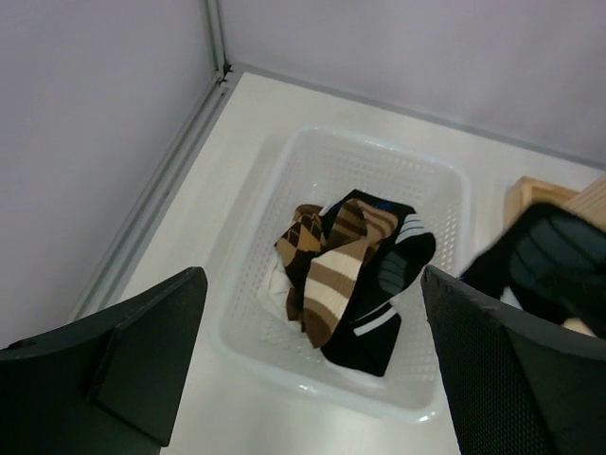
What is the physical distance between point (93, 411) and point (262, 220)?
1.282ft

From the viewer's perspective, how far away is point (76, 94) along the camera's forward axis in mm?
428

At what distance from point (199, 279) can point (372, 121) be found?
2.005 ft

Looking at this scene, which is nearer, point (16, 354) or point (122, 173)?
point (16, 354)

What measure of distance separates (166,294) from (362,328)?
39.3cm

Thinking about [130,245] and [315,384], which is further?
[130,245]

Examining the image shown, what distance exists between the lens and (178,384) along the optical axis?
12.2 cm

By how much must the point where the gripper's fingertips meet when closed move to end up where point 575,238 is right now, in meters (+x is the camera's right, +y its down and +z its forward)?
(0.157, -0.013, 0.067)

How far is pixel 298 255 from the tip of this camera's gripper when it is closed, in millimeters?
354

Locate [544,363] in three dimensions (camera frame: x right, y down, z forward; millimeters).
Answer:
(44, 25, 67)

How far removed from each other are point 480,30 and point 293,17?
305 mm

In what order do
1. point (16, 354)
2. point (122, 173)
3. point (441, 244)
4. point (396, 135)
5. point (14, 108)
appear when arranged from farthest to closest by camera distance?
point (396, 135)
point (122, 173)
point (441, 244)
point (14, 108)
point (16, 354)

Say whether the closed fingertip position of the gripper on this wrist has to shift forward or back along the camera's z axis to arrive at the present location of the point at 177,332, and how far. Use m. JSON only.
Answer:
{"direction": "back", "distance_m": 0.028}

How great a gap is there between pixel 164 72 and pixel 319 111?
0.902 feet

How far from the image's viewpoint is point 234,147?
2.093ft

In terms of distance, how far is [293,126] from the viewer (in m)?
0.670

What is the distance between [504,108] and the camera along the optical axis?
66.2cm

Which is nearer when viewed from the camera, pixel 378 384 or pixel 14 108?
pixel 14 108

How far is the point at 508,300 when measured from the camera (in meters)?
0.253

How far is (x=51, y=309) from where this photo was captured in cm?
48.9

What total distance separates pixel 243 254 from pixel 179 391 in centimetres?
31.5

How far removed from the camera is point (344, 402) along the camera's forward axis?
37.0 cm

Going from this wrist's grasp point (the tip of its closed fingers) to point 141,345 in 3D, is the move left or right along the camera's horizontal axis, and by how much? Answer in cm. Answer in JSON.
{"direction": "left", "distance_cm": 4.5}

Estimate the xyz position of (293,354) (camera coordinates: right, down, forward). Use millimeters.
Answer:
(-19, 164, 480)

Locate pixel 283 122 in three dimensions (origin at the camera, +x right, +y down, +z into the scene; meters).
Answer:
(-0.044, -0.191, 0.672)

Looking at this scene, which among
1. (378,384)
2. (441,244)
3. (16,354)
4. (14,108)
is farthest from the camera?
(441,244)

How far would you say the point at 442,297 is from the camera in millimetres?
124
